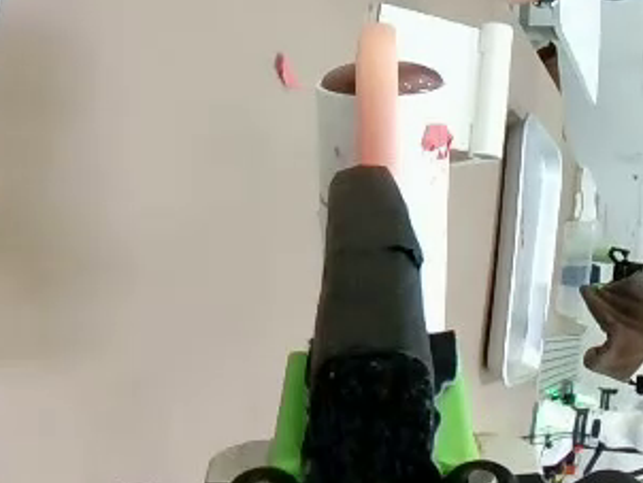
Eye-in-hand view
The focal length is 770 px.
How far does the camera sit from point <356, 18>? 54.2 centimeters
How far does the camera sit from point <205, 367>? 41.1 centimeters
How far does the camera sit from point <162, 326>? 37.6 centimeters
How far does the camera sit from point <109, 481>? 34.9 centimeters
